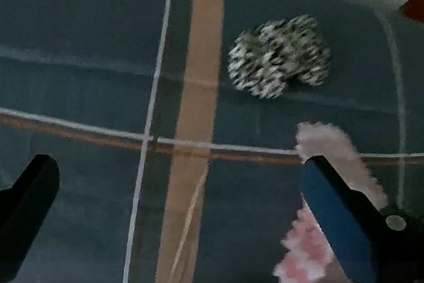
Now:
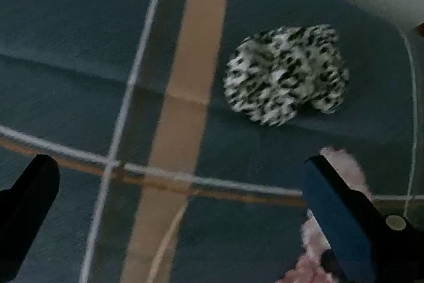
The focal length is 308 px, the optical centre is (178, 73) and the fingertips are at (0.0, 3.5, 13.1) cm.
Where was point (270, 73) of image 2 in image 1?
[261, 56]
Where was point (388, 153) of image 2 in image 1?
[375, 119]
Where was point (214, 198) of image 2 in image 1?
[230, 160]
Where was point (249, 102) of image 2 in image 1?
[248, 80]
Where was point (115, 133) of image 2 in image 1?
[148, 115]
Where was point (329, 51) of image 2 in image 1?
[309, 35]
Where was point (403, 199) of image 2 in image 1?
[396, 157]
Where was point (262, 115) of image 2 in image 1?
[260, 90]
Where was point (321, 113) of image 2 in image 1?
[309, 85]
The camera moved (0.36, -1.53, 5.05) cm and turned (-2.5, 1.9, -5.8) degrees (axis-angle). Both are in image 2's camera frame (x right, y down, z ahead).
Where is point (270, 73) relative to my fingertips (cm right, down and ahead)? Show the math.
In image 1: (261, 56)
Lens distortion: small
Without the rotation = (261, 56) rotated by (2.5, -1.9, 5.8) degrees = (252, 51)
Shift in y = 51 - 73 = -22 px
Pixels from centre = 51 - 73 = -22 px
Depth = (focal length * move down - pixels from centre * move ahead) / shift = (308 * (-1.53) - (-22) * 5.05) / (-22) = (-471.24 - (-111.1)) / (-22) = -360.14 / (-22) = 16.4 cm
Right of the camera = (x - centre x) * depth / focal length = (270 - 178) * 16.4 / 308 = 4.9 cm
Down from the camera = (y - centre y) * depth / focal length = (73 - 73) * 16.4 / 308 = 0.0 cm
From the fingertips = (right, down, depth) - fingertips = (4.9, 0.0, 16.4) - (0.0, 3.5, 13.1) = (4.9, -3.5, 3.3) cm
Between the fingers? no
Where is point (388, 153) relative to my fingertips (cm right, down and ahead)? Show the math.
In image 1: (375, 119)
Lens distortion: too large to triangulate
Depth: about 19.4 cm
Right of the camera: about 16.5 cm
Down from the camera: about 6.3 cm
From the fingertips = (right, down, depth) - fingertips = (16.5, 6.3, 19.4) - (0.0, 3.5, 13.1) = (16.5, 2.8, 6.3) cm
Between the fingers? no
